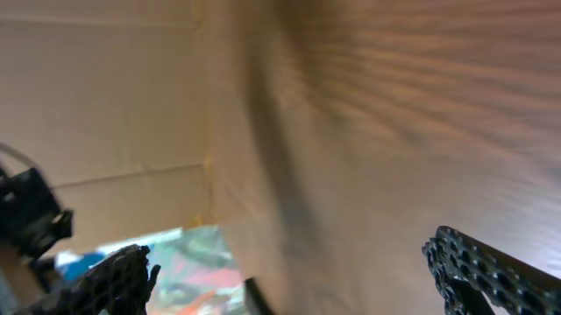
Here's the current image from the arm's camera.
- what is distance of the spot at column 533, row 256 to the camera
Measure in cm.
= 13.7
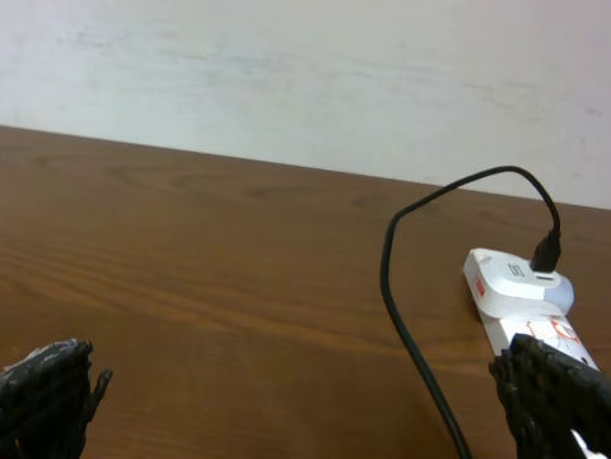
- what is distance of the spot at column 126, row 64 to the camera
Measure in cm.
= 56.5
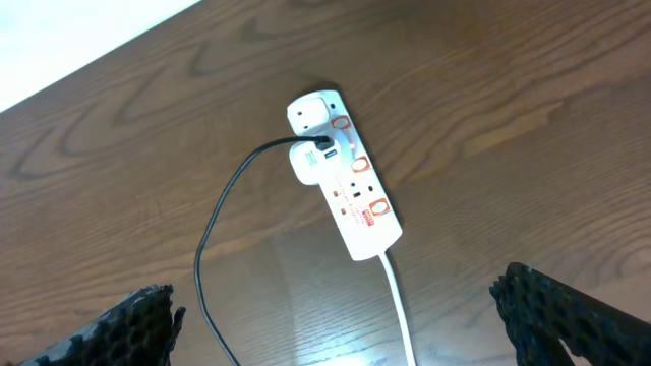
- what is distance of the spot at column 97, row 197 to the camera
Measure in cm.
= 48.1
